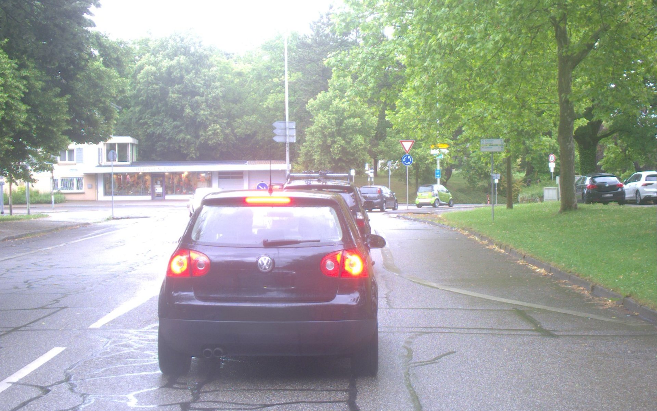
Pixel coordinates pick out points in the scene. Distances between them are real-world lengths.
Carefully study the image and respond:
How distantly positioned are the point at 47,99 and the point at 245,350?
40.4 meters

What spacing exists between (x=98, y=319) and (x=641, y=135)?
60.4m

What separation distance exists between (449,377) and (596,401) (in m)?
1.36

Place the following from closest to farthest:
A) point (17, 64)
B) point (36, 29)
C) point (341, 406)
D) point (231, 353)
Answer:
1. point (341, 406)
2. point (231, 353)
3. point (36, 29)
4. point (17, 64)

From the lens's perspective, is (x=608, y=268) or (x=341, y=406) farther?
(x=608, y=268)

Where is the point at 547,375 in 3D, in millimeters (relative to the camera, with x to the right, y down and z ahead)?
(1811, 1412, 9593)

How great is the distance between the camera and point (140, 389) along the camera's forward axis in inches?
348

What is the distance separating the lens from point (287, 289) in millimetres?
8594

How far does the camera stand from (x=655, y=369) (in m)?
10.1

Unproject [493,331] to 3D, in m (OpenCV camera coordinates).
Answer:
(1.80, 1.39, 12.63)

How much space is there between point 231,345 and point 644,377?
339 cm

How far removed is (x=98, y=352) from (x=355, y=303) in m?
3.02

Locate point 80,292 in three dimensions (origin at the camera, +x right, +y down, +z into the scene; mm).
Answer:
(-3484, 1286, 16603)

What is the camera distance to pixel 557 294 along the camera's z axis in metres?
17.0

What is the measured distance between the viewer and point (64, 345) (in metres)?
11.0

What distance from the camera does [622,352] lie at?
1103 cm

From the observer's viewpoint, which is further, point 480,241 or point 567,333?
point 480,241

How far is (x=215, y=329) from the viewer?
8.50 m

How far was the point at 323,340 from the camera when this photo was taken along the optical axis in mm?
8457

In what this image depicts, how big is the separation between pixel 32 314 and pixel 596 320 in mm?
6648

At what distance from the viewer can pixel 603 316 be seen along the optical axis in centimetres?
1405

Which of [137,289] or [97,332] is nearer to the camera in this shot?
[97,332]

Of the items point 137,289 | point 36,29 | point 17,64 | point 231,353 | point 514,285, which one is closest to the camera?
point 231,353
